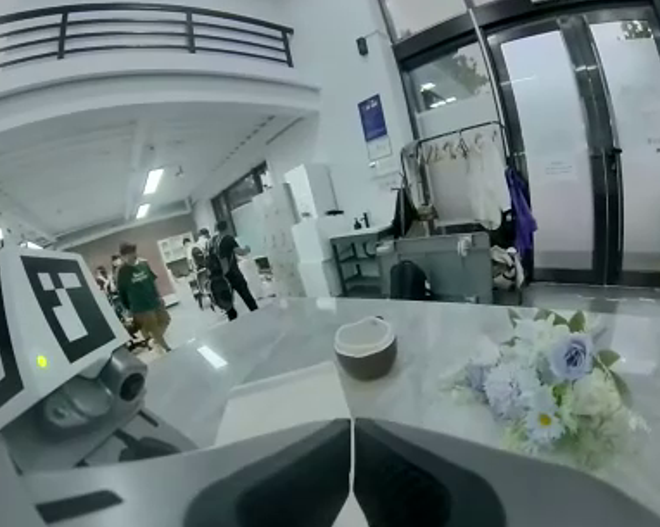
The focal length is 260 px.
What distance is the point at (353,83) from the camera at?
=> About 2.58 metres.
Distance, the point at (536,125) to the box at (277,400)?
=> About 2.74 metres.
